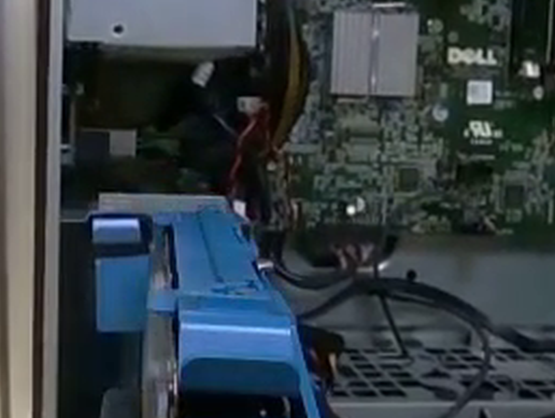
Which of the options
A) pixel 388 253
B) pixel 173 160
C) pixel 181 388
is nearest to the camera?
pixel 181 388

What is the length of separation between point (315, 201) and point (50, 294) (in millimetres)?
196

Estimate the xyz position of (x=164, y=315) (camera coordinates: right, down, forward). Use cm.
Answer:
(-2.1, 2.0, 15.6)

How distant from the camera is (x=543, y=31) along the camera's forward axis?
0.451 metres

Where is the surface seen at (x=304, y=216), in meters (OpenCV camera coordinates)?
(0.013, 0.004, 0.447)

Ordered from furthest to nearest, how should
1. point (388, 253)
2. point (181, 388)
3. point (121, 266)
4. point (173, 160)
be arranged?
point (388, 253) > point (173, 160) > point (121, 266) > point (181, 388)

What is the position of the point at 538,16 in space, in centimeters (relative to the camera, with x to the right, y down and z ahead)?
(13.1, -9.8, 45.0)

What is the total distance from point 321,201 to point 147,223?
0.551ft

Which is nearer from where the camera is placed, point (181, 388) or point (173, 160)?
point (181, 388)

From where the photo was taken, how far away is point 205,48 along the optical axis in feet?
0.943

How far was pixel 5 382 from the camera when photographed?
1.465 ft

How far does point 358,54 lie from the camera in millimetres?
434

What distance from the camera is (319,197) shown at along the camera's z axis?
1.467ft

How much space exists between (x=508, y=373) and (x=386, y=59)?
16.4 cm

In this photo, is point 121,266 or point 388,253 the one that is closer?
point 121,266

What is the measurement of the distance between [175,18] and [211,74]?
5.57 inches

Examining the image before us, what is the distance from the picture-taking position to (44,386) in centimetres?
28.2

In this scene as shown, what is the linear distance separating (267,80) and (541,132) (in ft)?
0.558

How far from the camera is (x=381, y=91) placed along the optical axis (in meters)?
0.440

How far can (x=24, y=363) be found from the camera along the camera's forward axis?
1.466 feet

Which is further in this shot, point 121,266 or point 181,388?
point 121,266

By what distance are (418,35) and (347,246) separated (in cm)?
11.4

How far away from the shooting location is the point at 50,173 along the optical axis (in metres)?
0.270
